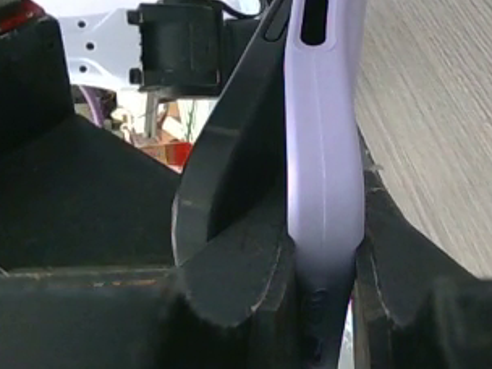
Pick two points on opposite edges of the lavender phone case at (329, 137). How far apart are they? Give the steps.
Physical span ~ 1.1 cm
Endpoints: (287, 135), (358, 139)
Span in pixels = sqrt((358 - 287)**2 + (139 - 135)**2) = 71 px
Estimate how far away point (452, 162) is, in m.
0.362
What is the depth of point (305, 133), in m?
0.102
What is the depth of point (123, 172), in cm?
18.6
